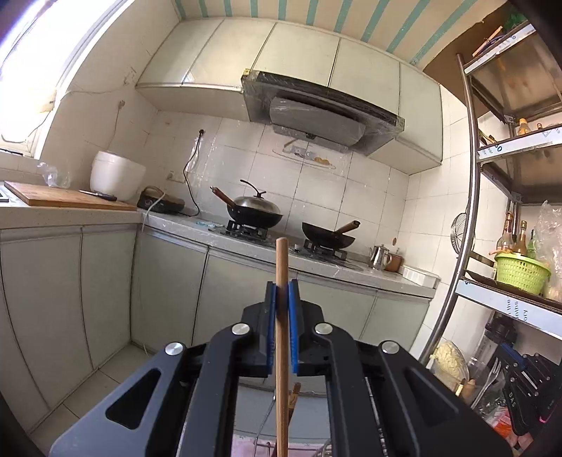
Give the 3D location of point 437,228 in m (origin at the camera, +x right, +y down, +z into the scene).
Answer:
(0.918, -0.018, 1.043)

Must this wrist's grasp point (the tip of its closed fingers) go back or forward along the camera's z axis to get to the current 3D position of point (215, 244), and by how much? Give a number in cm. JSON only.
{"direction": "forward", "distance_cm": 73.6}

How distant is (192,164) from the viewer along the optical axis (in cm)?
139.1

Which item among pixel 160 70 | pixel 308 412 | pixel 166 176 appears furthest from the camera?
pixel 166 176

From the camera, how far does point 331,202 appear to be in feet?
4.748

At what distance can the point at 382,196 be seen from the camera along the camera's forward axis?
145.8 centimetres

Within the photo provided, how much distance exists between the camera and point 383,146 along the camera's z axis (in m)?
1.199

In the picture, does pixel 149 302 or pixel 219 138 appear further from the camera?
pixel 219 138

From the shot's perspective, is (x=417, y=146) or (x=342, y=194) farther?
(x=342, y=194)

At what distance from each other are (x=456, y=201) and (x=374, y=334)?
843 millimetres

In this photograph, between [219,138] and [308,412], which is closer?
[308,412]

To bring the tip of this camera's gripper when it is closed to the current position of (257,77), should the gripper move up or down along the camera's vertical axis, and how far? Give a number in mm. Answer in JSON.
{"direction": "up", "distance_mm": 808}

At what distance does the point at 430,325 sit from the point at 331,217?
37.27 inches

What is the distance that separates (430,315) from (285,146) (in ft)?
4.596

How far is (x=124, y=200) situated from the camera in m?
0.885

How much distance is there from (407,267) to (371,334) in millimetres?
451

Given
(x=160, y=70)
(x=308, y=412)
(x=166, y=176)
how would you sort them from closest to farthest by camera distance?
(x=308, y=412)
(x=160, y=70)
(x=166, y=176)

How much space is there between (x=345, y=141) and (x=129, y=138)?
152.1 centimetres

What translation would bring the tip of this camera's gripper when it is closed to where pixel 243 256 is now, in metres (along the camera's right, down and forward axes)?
(-0.158, 0.067, 0.750)

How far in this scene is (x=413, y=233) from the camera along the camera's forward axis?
4.185 feet

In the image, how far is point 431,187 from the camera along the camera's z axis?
1.160m

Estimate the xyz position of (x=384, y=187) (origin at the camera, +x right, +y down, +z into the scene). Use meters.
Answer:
(0.759, -0.328, 1.456)

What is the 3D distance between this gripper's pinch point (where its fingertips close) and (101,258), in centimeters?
85.5

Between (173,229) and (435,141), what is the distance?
1.574 m

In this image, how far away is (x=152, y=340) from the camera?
0.887 meters

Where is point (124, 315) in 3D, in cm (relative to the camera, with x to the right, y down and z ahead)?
(-80.1, 42.9, 82.3)

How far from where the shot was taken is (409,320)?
928 millimetres
